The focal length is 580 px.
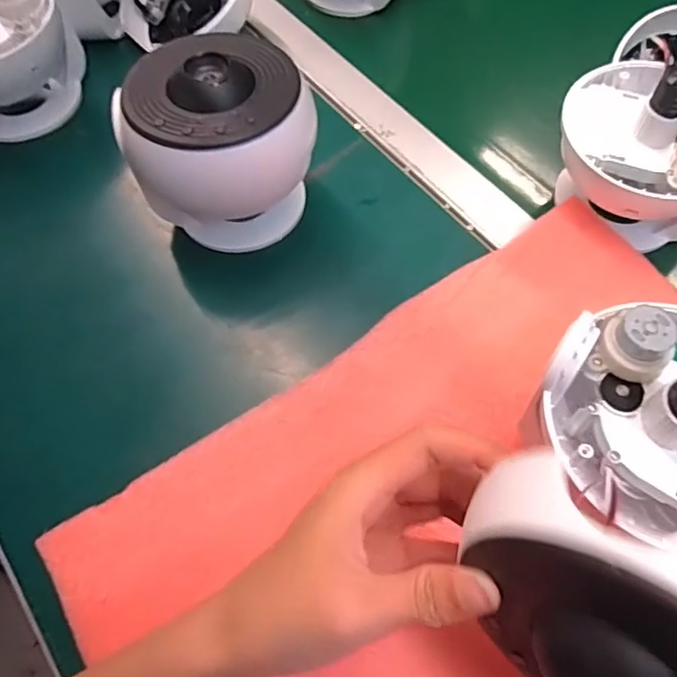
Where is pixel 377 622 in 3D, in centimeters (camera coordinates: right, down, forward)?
(1.4, 9.3, 19.5)

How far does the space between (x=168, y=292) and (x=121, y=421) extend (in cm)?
9.4

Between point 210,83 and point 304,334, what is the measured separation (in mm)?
177

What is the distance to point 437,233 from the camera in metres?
0.423

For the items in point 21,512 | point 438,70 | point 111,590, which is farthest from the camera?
point 438,70

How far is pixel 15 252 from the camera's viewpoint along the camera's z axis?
1.369 feet

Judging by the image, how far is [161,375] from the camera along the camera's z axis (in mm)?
396

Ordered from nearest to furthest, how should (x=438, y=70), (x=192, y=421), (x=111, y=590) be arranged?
(x=111, y=590), (x=192, y=421), (x=438, y=70)

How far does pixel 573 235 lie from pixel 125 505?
1.074 ft

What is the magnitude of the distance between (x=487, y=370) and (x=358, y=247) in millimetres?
141

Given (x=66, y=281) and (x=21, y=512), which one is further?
(x=66, y=281)

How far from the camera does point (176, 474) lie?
334mm

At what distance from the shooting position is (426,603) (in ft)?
0.642

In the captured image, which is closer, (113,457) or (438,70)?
(113,457)

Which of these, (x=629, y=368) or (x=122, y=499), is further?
(x=122, y=499)

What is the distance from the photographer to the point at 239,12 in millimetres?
477

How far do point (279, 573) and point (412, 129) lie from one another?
1.210 feet

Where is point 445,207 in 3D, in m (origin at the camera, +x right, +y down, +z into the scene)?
(0.081, -0.099, 0.427)

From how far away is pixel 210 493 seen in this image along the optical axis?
330 mm

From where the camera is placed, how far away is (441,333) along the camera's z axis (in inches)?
14.38

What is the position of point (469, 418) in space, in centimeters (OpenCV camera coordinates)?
(7.8, 4.7, 34.0)

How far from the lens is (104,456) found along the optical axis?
0.372 metres

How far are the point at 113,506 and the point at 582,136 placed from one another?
0.358 meters
